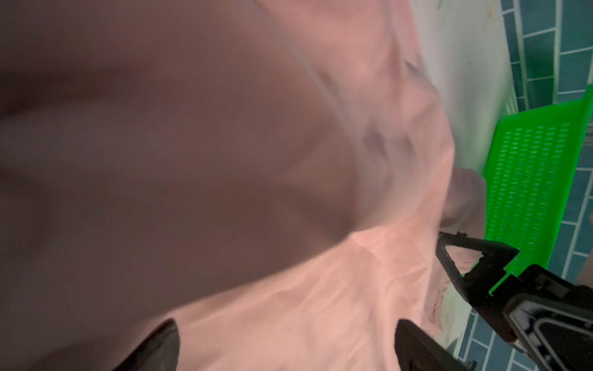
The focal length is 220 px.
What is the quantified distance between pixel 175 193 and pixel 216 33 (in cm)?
6.5

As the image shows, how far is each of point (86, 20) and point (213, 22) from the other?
42mm

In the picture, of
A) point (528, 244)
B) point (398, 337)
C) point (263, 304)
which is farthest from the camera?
point (528, 244)

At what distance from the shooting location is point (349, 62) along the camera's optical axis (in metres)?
0.135

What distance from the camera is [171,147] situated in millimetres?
90

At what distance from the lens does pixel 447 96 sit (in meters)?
0.265

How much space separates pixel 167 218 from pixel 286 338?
0.103m

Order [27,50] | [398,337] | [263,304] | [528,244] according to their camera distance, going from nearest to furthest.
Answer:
[27,50]
[398,337]
[263,304]
[528,244]

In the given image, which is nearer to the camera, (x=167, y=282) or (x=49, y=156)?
(x=49, y=156)

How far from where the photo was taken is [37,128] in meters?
0.065

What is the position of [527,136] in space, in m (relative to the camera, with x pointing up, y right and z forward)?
(0.073, 0.374, 0.383)

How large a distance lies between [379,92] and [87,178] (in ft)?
0.543

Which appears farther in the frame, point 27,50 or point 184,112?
point 184,112

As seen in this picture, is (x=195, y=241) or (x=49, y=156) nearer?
(x=49, y=156)

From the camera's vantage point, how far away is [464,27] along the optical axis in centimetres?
26.2

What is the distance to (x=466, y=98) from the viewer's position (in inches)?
11.92

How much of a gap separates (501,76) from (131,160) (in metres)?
0.522

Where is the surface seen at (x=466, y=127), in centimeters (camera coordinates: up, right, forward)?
(7.4, 23.6, 32.5)

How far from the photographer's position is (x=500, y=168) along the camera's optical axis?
0.400m

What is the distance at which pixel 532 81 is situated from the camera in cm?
46.5

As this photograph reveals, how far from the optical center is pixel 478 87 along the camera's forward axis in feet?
1.078

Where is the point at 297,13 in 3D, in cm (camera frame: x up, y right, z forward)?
(7.7, 0.0, 11.2)

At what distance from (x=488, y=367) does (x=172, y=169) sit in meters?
0.860
